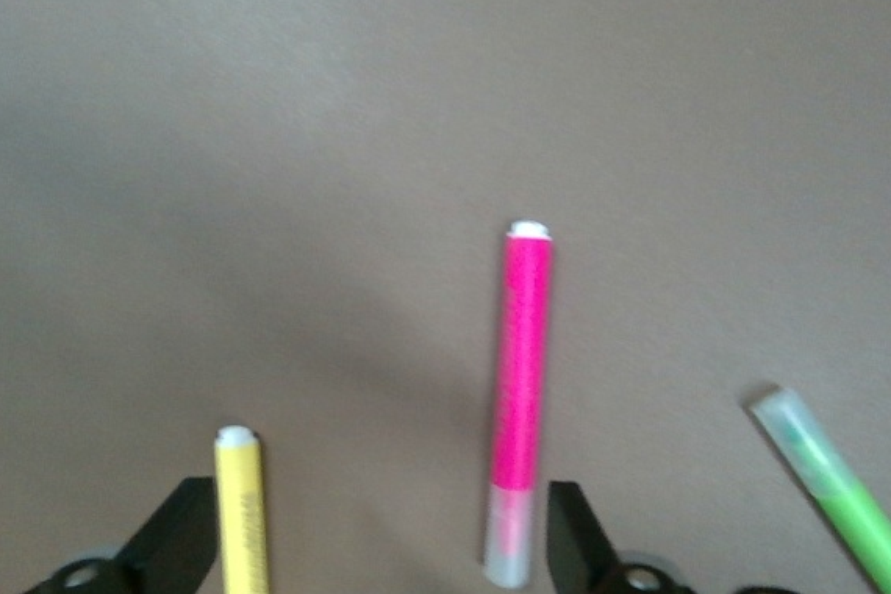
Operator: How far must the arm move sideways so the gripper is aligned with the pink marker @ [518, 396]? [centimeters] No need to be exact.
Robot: 5 cm to the right
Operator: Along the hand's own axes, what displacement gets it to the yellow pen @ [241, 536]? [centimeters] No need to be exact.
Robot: 6 cm to the left, then 4 cm down, then 6 cm forward
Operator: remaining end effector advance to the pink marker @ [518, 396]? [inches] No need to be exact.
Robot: about 2 in
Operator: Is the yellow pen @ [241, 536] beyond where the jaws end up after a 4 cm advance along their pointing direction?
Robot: yes
